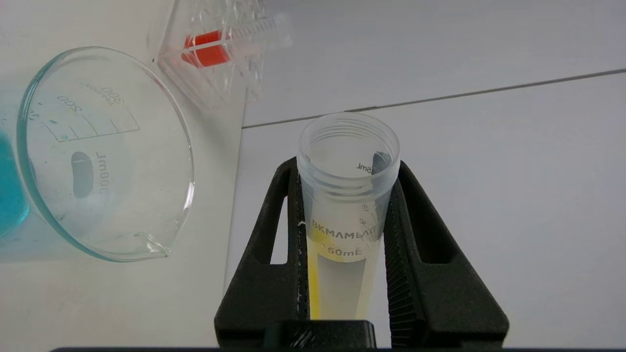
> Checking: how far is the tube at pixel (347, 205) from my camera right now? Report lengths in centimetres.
10.1
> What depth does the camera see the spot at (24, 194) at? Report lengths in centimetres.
17.1
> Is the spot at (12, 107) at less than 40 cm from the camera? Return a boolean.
true
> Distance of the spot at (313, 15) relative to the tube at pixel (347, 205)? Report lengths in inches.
20.4
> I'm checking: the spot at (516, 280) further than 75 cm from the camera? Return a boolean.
false
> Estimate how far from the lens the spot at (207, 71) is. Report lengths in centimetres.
31.9
